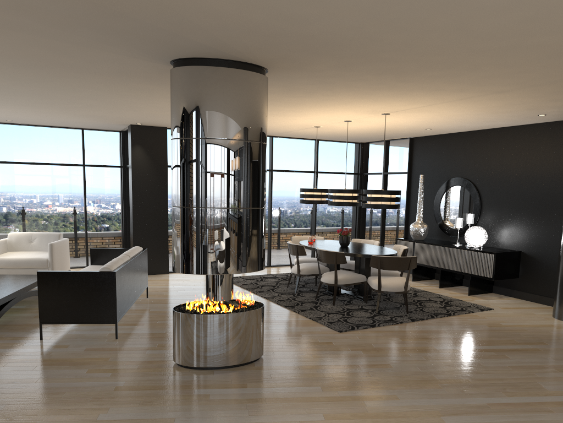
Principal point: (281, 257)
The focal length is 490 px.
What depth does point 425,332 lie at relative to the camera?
5.82 metres

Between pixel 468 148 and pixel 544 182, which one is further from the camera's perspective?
pixel 468 148

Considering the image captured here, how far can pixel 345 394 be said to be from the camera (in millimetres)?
4003

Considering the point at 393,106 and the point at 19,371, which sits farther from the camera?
the point at 393,106

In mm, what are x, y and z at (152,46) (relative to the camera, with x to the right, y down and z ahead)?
(-1006, -1641, 3771)

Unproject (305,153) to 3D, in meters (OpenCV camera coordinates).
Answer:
(0.52, -2.24, 10.46)

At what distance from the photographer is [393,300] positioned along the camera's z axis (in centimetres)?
739

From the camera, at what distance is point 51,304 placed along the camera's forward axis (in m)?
5.18

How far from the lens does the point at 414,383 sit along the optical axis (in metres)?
4.27

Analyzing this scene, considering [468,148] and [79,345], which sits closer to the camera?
[79,345]

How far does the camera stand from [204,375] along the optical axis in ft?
14.2

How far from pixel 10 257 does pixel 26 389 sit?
4.28 m

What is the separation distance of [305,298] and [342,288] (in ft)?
3.49

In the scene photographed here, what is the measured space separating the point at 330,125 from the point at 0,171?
19.9 ft

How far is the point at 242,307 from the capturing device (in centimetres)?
469

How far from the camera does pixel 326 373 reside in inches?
175

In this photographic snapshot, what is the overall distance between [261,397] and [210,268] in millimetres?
1204

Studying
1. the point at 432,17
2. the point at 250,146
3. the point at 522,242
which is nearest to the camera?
the point at 432,17

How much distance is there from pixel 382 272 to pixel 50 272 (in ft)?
15.3

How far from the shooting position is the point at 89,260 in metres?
9.84

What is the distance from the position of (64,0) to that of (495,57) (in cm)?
314

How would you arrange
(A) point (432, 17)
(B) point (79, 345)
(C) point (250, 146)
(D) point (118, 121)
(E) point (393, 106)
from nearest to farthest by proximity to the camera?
(A) point (432, 17), (C) point (250, 146), (B) point (79, 345), (E) point (393, 106), (D) point (118, 121)

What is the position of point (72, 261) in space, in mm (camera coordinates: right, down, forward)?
(-4178, 65, 9693)
